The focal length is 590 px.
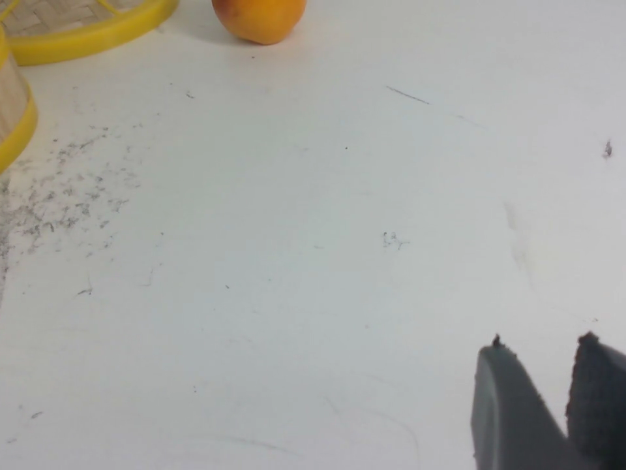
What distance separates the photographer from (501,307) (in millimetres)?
275

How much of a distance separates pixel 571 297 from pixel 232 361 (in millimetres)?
159

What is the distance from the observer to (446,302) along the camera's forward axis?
28.0 cm

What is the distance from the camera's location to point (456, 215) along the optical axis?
1.062ft

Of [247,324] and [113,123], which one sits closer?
[247,324]

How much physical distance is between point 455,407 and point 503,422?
163mm

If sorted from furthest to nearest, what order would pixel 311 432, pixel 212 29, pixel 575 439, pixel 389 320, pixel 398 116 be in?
pixel 212 29 > pixel 398 116 > pixel 389 320 > pixel 311 432 > pixel 575 439

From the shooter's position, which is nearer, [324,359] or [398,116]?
[324,359]

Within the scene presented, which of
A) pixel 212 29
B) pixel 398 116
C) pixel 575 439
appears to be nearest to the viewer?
pixel 575 439

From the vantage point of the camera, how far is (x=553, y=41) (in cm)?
45.3

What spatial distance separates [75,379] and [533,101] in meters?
0.324

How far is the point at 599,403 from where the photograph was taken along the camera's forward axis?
0.095m

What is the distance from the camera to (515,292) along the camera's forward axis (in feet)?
0.922

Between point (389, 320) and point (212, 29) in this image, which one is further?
point (212, 29)

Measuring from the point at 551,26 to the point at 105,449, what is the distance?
0.434m

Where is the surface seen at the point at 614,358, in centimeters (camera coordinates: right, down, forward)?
(5.1, 2.1, 10.0)

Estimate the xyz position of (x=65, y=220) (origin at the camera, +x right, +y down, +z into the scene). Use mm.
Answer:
(-147, -8, 351)

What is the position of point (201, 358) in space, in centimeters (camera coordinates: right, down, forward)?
(-5.1, 5.7, 27.1)

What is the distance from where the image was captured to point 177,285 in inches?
12.02

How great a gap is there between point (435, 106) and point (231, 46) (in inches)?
7.49

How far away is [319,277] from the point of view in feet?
0.986

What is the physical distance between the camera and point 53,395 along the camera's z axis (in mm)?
263

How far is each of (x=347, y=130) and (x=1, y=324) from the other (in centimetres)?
23.3
